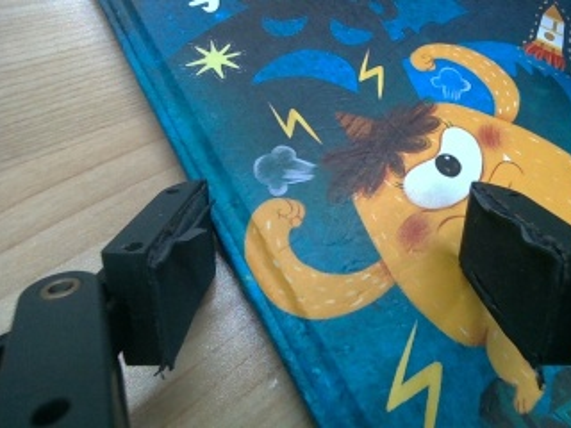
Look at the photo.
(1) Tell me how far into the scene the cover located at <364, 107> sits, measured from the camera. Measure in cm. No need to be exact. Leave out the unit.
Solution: 12
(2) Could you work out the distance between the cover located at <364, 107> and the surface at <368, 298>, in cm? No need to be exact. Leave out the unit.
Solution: 6
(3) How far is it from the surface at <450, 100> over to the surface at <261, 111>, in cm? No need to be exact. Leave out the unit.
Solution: 6
